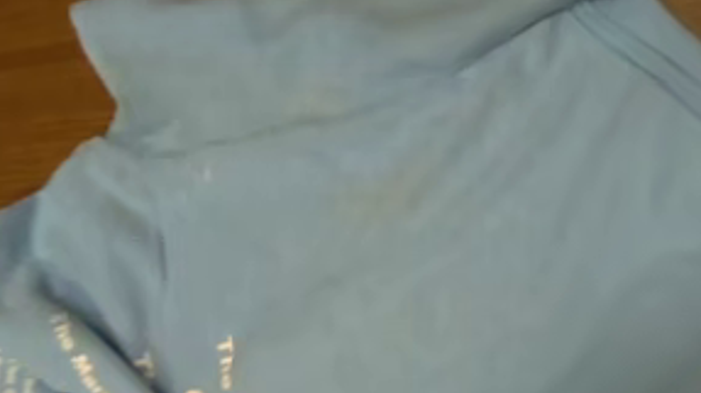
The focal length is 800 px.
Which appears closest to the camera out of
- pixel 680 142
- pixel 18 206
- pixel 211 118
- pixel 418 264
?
pixel 680 142

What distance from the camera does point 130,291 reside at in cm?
35.2

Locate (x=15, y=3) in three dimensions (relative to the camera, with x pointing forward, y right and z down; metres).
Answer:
(0.405, -0.168, -0.097)

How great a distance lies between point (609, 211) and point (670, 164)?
0.089 ft

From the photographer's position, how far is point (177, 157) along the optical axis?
355 mm

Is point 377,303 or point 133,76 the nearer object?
point 377,303

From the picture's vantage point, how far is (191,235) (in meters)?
0.345

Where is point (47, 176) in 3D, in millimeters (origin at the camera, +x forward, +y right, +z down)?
(379, -143, -9)

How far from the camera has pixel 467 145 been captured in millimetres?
308

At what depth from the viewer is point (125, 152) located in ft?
1.199

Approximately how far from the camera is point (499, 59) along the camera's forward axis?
0.309 metres

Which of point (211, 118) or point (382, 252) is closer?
point (382, 252)

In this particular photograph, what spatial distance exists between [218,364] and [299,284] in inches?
1.92

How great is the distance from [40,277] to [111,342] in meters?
0.048

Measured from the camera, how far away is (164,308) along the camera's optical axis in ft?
1.130

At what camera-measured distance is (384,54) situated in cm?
32.7

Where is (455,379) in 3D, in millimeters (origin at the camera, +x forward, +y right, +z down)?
(295, 40, 69)

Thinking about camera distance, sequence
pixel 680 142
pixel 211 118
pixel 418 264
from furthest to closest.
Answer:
1. pixel 211 118
2. pixel 418 264
3. pixel 680 142

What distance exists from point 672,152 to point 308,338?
15.6cm

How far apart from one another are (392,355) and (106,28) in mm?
206

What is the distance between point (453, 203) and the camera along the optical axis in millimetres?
306

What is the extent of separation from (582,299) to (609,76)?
0.083m

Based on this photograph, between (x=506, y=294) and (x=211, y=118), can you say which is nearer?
(x=506, y=294)
